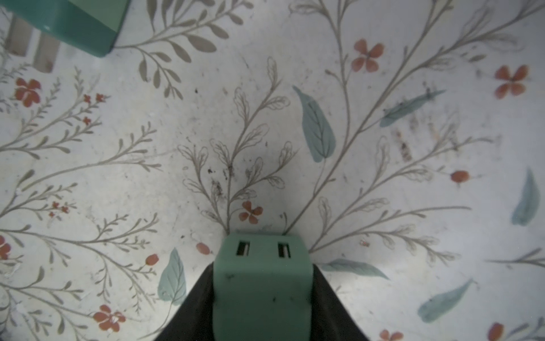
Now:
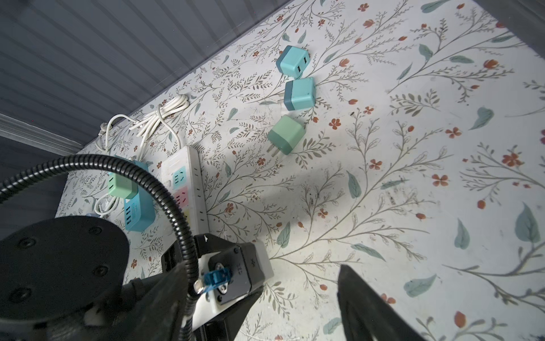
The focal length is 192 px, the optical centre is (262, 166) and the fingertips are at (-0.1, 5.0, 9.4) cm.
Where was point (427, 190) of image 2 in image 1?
[480, 112]
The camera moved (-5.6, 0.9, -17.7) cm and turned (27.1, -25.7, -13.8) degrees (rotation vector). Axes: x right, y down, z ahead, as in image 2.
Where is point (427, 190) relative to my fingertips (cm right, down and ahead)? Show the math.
Same point in image 1: (480, 112)
Lens distortion: small
Corrected for the turn = (480, 112) rotated by (-27.1, 25.7, 13.8) degrees = (1006, 362)
Parallax in x = 1006 - 427 = 579 px
Pixels from centre = 1006 - 262 = 744 px
Depth = (focal length · move right - pixels from centre · move ahead) / parallax = (192 · (-5.6) - 744 · (-17.7)) / 579 = (-1075.2 - (-13168.8)) / 579 = 12093.6 / 579 = 20.9 cm
Right of the camera ≈ 18.1 cm
Down from the camera ≈ 2.5 cm
From the fingertips = (right, down, depth) - fingertips = (18.1, 2.5, 20.9) - (-0.1, 5.0, 9.4) = (18.2, -2.5, 11.5) cm
Between the fingers? no
